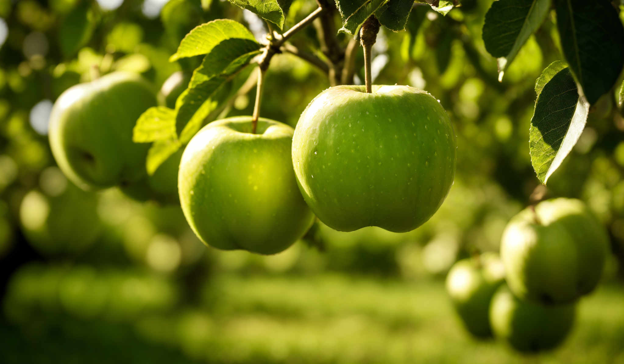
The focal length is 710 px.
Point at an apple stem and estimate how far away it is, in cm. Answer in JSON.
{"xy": [367, 46], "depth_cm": 35.3}
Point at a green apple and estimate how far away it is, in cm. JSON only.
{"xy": [374, 156], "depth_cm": 35.0}
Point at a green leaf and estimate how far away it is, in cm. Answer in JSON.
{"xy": [556, 119], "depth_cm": 33.8}
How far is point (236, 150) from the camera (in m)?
0.398
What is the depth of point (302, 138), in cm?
35.9
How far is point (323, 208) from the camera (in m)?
0.368
